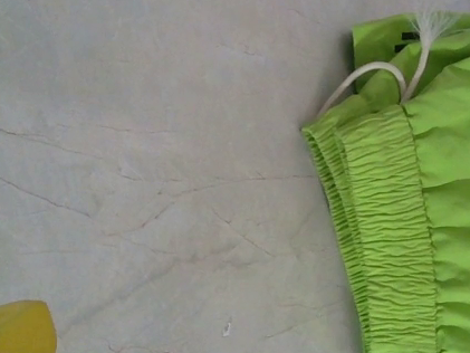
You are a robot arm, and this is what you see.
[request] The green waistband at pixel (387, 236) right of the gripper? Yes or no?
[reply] yes
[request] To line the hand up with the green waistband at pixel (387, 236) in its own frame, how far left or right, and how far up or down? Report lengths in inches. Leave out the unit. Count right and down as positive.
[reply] [3.2, 4.3]
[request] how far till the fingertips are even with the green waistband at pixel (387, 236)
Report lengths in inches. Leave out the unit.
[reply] 7.1
